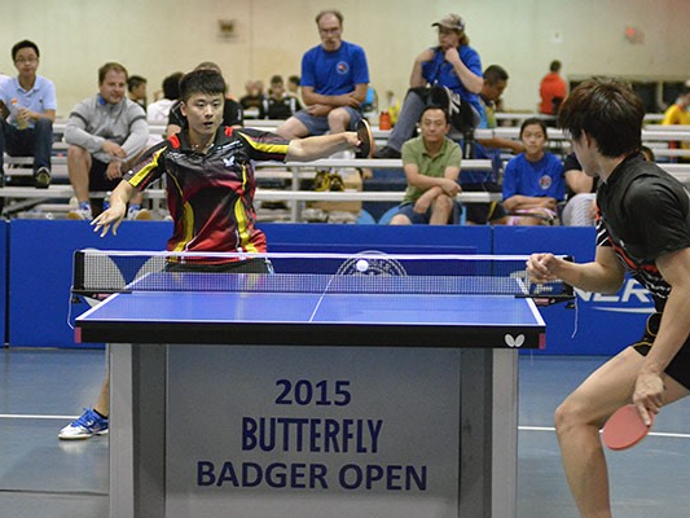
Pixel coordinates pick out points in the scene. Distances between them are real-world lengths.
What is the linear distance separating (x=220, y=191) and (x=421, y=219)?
3.37m

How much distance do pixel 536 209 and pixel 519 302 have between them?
435cm

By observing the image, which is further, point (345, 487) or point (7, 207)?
point (7, 207)

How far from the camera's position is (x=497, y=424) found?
3869mm

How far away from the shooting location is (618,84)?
11.5 ft

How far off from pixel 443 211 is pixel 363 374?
4213mm

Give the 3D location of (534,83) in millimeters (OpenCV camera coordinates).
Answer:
(3428, -3181, 21478)

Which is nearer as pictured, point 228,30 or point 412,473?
point 412,473

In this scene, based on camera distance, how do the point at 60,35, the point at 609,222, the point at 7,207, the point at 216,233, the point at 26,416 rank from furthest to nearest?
the point at 60,35, the point at 7,207, the point at 26,416, the point at 216,233, the point at 609,222

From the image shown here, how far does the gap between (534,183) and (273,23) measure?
13140 mm

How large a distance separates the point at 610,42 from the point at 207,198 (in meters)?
17.1

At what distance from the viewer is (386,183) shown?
10564 mm

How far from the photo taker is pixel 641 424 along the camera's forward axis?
3.31m

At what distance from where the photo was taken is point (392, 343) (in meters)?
3.85

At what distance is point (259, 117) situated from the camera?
14.9 metres

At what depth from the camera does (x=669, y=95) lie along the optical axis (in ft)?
70.1

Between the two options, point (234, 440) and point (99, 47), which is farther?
point (99, 47)

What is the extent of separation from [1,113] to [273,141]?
15.1ft

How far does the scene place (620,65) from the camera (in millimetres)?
21404

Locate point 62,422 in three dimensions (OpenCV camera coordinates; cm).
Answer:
(-152, 88, 636)

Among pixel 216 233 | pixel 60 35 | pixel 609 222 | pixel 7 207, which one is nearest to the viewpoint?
pixel 609 222

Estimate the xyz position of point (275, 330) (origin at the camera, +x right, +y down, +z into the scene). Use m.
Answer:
(-0.23, 0.23, 3.84)

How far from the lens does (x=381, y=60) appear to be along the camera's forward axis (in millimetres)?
21439
